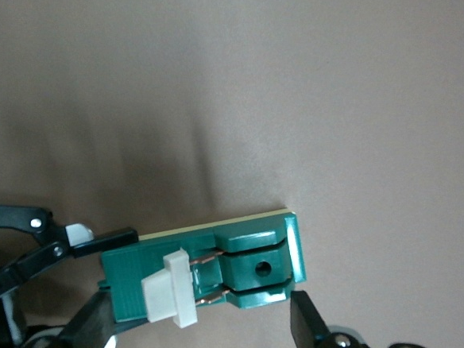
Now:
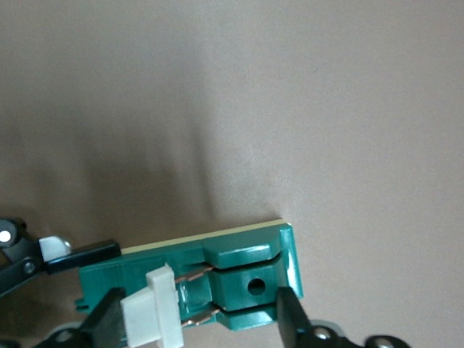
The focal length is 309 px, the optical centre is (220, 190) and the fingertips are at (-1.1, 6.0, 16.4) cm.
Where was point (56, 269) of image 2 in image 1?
[82, 253]
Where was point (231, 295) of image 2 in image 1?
[240, 276]
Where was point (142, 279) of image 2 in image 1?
[159, 262]
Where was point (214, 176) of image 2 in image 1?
[223, 169]
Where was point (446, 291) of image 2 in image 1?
[442, 278]
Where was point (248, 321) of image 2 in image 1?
[255, 300]
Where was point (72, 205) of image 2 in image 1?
[92, 195]
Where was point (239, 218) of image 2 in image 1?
[247, 207]
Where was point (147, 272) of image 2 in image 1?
[164, 255]
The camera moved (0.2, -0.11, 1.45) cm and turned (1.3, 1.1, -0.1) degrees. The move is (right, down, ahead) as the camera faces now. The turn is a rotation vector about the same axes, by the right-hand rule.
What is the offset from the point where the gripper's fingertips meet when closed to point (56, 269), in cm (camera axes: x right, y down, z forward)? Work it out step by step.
Match in image 1: (82, 253)
Lens distortion: small
With the camera's turn undone = (82, 253) rotated by (-1.3, -1.1, 0.1) degrees = (74, 261)
Disparity in x = 74 - 56 = 18 px
Pixels from centre = 74 - 220 = -146 px
Depth = (focal length × move right - pixels from centre × move ahead) / disparity = (309 × 0.2 - (-146) × 1.45) / 18 = (61.8 - (-211.7)) / 18 = 273.5 / 18 = 15.2 cm
Right of the camera ≈ -8.2 cm
Down from the camera ≈ 4.0 cm
Offset = (right, down, depth) - fingertips = (-8.2, 4.0, 15.2) - (-1.1, 6.0, 16.4) = (-7.1, -2.0, -1.2) cm
Is that point where the fingertips would close? no
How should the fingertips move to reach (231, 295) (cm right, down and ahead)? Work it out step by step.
Match in image 1: (240, 276)
Lens distortion: small
With the camera's turn undone = (240, 276) rotated by (-1.3, -1.1, 0.1) degrees = (234, 284)
Disparity in y = 284 - 295 = -11 px
Pixels from centre = 284 - 190 = 94 px
Depth = (focal length × move down - pixels from centre × move ahead) / disparity = (309 × (-0.11) - 94 × 1.45) / (-11) = (-33.99 - 136.3) / (-11) = -170.29 / (-11) = 15.5 cm
Right of the camera = (x - centre x) × depth / focal length = (231 - 220) × 15.5 / 309 = 0.6 cm
Down from the camera = (y - centre y) × depth / focal length = (295 - 190) × 15.5 / 309 = 5.3 cm
Offset = (right, down, depth) - fingertips = (0.6, 5.3, 15.5) - (-1.1, 6.0, 16.4) = (1.7, -0.7, -0.9) cm
Is that point where the fingertips would close? yes
